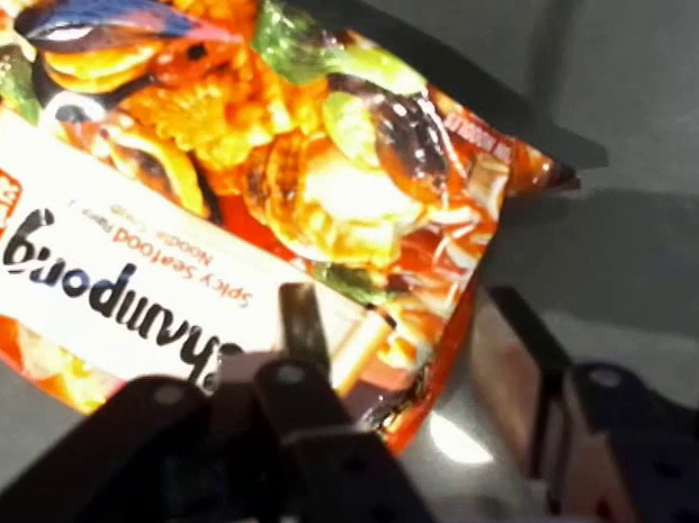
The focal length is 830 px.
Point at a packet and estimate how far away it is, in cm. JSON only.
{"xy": [176, 151], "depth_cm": 21.6}
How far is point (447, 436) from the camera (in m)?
0.257
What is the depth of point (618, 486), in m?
0.098
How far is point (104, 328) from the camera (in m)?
0.220
